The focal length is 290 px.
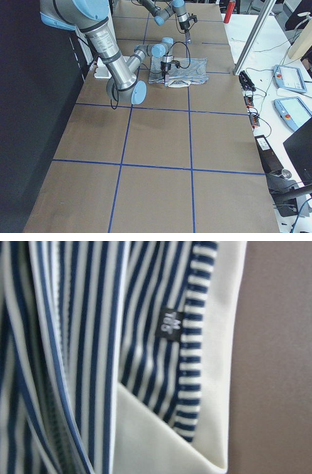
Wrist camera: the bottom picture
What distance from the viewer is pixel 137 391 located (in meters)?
0.136

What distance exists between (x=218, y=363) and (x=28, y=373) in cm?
8.6

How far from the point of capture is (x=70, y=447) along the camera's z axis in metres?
0.124

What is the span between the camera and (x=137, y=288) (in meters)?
0.134

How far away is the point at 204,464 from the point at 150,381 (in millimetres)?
47

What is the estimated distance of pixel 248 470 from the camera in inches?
6.56

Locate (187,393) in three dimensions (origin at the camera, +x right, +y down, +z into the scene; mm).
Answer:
(15, 17, 136)

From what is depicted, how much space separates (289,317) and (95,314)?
0.368ft

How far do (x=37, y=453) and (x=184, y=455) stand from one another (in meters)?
0.064

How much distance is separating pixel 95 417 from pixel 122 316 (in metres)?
0.045

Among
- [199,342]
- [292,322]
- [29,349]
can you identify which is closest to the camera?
[29,349]

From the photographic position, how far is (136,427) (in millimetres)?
130

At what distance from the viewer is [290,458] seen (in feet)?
0.578

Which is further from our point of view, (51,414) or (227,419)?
(227,419)

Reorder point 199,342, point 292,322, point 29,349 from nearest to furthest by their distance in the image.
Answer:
point 29,349, point 199,342, point 292,322

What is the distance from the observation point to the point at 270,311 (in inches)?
6.36

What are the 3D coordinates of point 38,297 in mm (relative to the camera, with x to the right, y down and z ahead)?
(-44, -23, 113)

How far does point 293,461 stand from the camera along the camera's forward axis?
177mm

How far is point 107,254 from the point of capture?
119 mm

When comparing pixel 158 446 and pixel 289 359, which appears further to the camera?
pixel 289 359

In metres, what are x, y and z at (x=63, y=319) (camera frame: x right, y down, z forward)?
(-0.037, -0.015, 0.121)

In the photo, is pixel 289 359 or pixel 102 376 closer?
pixel 102 376

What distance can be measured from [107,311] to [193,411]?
60 mm
